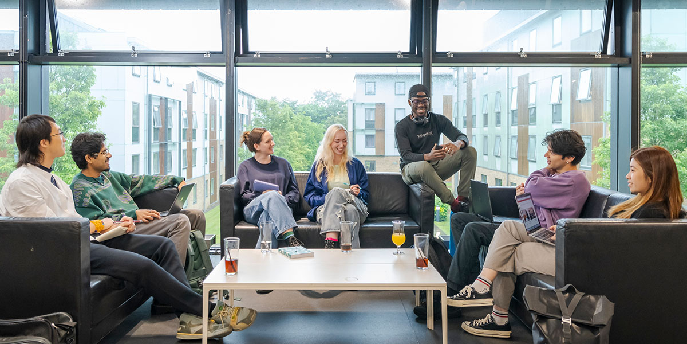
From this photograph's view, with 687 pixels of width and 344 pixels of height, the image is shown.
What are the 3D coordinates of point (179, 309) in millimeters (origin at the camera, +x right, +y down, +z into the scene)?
(-883, 741, 2914)

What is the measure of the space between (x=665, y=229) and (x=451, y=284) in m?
1.31

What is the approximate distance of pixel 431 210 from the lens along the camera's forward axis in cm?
407

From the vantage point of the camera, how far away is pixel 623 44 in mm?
5031

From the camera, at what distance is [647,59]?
4973 mm

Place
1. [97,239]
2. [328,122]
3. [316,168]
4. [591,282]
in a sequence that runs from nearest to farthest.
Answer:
[591,282] < [97,239] < [316,168] < [328,122]

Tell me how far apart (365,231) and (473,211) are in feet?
2.70

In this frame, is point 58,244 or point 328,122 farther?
point 328,122

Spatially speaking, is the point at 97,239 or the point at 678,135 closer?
the point at 97,239

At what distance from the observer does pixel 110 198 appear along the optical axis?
347 centimetres

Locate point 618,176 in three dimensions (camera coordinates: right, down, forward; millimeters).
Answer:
(2622, 41, 5172)

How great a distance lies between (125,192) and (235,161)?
5.04 ft

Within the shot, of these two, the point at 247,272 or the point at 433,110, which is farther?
the point at 433,110

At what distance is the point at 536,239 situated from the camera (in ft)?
9.86

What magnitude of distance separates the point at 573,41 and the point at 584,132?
86 centimetres

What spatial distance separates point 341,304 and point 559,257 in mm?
1549

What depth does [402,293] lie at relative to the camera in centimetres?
381

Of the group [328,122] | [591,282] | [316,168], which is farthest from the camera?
[328,122]

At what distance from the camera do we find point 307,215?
420 centimetres

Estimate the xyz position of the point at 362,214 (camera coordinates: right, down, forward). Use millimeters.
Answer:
(147, 321, 4137)

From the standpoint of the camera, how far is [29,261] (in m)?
2.47

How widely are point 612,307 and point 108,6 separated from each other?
475 cm

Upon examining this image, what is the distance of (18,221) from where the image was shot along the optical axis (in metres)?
2.47
